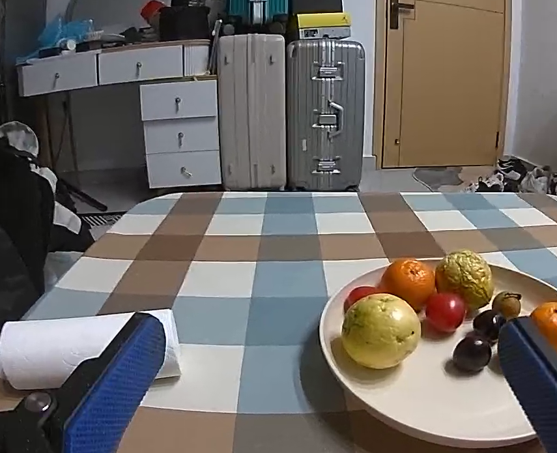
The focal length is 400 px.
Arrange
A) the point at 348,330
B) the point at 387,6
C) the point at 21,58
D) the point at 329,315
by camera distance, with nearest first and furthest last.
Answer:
the point at 348,330
the point at 329,315
the point at 21,58
the point at 387,6

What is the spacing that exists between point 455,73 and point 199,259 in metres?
2.460

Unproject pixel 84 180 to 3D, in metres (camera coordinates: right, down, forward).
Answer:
(-1.241, -0.267, 2.326)

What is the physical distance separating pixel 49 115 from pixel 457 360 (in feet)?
7.891

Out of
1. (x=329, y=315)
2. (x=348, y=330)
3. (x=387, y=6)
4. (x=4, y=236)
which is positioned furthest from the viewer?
(x=387, y=6)

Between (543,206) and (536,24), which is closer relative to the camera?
(543,206)

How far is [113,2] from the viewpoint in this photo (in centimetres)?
209.1

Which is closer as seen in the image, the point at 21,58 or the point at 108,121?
the point at 21,58

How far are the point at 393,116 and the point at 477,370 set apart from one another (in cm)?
241.1

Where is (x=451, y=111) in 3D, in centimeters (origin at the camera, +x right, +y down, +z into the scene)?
(113.8, -76.1, 241.3)

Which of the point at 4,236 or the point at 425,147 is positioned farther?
the point at 425,147

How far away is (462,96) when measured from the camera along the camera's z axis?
237.3 centimetres

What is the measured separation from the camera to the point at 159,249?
48.6 cm

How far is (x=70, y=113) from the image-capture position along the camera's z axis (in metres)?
2.171

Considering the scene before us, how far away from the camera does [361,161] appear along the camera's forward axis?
1.969 m

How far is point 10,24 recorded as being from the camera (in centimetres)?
162.8

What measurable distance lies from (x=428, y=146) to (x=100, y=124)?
6.977 feet

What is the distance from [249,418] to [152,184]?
194.7 cm

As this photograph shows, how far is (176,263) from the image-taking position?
457mm

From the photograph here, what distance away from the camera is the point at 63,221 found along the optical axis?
92.0 cm

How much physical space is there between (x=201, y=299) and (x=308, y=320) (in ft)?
0.354

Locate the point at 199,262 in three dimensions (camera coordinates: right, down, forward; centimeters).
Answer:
(-9.2, 4.2, 45.8)

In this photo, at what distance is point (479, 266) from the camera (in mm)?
314
